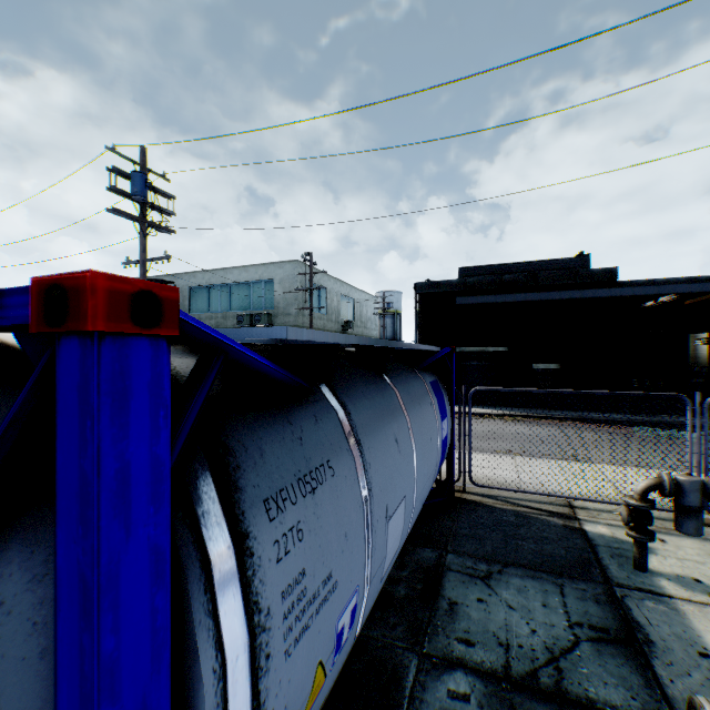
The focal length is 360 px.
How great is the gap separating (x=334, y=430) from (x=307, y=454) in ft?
1.30

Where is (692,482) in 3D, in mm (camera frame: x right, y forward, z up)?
(4197, 4410, -1578)

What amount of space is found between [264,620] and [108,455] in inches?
40.5

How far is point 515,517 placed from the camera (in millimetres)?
6211

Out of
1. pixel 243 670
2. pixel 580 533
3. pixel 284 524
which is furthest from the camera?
pixel 580 533

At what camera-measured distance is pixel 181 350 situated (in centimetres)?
197

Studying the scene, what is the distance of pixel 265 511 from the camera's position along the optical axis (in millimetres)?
1534

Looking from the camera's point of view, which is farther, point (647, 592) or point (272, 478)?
point (647, 592)

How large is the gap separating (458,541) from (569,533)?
1.87m

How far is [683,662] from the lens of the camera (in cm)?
328

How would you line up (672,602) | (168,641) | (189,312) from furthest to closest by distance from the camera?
(189,312) → (672,602) → (168,641)

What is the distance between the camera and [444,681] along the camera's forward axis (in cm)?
309

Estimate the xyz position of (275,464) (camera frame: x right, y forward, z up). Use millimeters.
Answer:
(-383, 1714, -528)

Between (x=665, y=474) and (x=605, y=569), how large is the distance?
1480mm

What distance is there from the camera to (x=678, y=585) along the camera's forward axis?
438 centimetres

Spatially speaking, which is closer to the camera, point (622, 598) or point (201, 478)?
point (201, 478)

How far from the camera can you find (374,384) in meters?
3.53

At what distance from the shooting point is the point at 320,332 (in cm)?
208

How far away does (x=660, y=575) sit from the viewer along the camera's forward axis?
4.58 metres

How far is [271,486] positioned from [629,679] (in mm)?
3875

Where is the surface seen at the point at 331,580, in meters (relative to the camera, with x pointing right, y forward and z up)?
(-0.13, 1.92, -1.22)

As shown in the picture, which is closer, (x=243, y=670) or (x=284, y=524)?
(x=243, y=670)

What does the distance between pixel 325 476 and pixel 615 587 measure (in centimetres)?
459
